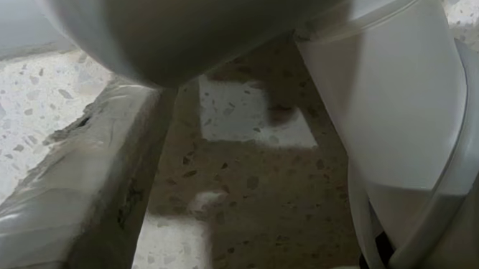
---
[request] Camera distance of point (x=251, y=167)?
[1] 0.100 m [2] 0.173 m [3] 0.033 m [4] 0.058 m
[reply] 2
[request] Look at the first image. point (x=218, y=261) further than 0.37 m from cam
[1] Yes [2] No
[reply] 2
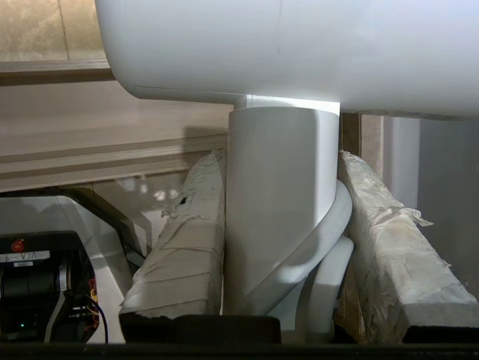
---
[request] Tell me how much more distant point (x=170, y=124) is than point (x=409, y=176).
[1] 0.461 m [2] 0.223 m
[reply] 2
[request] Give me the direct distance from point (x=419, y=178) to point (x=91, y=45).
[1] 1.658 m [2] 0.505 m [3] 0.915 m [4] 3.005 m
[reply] 3
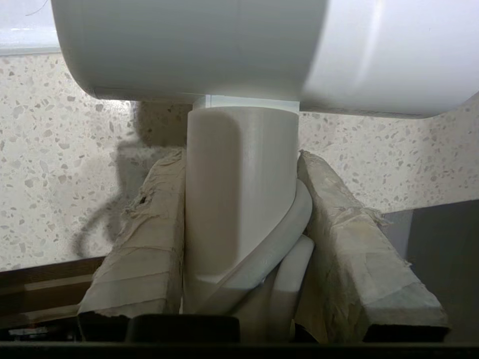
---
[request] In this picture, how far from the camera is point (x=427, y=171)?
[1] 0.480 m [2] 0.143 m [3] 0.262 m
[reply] 3
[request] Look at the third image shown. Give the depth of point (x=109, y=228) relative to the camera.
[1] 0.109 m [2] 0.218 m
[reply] 2
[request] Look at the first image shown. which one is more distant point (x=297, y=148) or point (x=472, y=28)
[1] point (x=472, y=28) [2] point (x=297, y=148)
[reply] 2
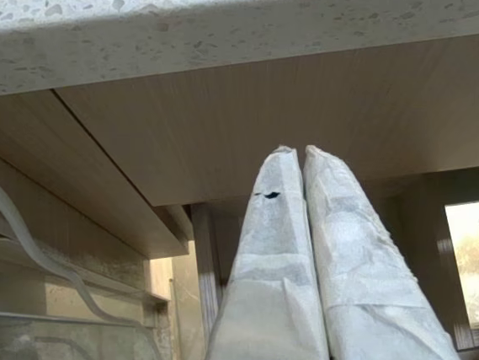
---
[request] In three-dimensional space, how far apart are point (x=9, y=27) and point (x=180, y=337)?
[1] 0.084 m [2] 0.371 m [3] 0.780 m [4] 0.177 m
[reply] 3
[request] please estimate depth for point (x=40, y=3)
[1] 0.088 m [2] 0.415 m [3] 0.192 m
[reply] 3
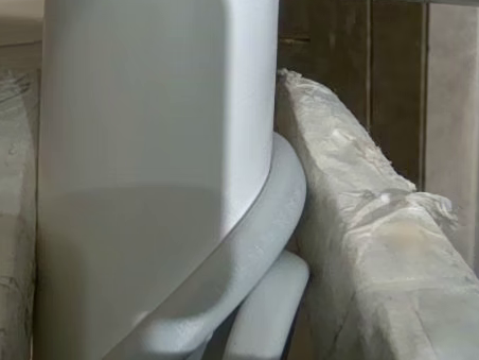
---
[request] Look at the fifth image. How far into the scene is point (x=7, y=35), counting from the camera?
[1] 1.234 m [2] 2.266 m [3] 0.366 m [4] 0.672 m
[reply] 4
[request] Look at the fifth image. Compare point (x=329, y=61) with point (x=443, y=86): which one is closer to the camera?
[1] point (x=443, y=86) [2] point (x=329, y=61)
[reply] 1
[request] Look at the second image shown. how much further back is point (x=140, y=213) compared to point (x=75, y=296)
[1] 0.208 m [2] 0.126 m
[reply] 1
